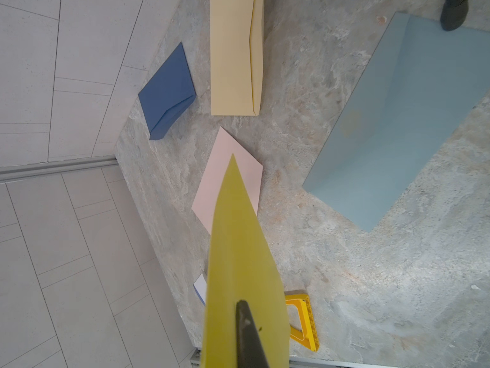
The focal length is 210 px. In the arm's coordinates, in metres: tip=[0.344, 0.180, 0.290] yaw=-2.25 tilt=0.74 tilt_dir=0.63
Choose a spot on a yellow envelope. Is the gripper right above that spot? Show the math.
Yellow envelope: pixel (236, 2)
Where the gripper would land: (249, 295)
Offset right in the image ≈ -0.230 m
Offset up in the image ≈ 0.253 m
Image right, in the arm's axes = (cos(yaw), sin(yaw)) = (cos(-2.25), sin(-2.25)) = (-0.628, -0.778)
Image up, in the arm's axes = (-sin(yaw), cos(yaw)) = (0.778, -0.628)
Move = offset right × image right + offset up × image up = -0.230 × (-0.628, -0.778) + 0.253 × (0.778, -0.628) = (0.341, 0.020) m
Goal = tip + move = (0.344, 0.180) + (0.341, 0.020) = (0.685, 0.200) m
Length of the move = √(0.341² + 0.020²) = 0.342 m
Lined up (within 0.02 m)? 0.342 ≥ 0.02, so no
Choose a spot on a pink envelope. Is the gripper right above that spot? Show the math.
Pink envelope: pixel (226, 145)
Where the gripper would land: (249, 295)
Offset right in the image ≈ -0.259 m
Offset up in the image ≈ 0.029 m
Image right, in the arm's axes = (cos(yaw), sin(yaw)) = (cos(-2.25), sin(-2.25)) = (-0.628, -0.778)
Image up, in the arm's axes = (-sin(yaw), cos(yaw)) = (0.778, -0.628)
Move = offset right × image right + offset up × image up = -0.259 × (-0.628, -0.778) + 0.029 × (0.778, -0.628) = (0.185, 0.183) m
Goal = tip + move = (0.344, 0.180) + (0.185, 0.183) = (0.529, 0.363) m
Length of the move = √(0.185² + 0.183²) = 0.260 m
Lined up (within 0.02 m)? 0.260 ≥ 0.02, so no
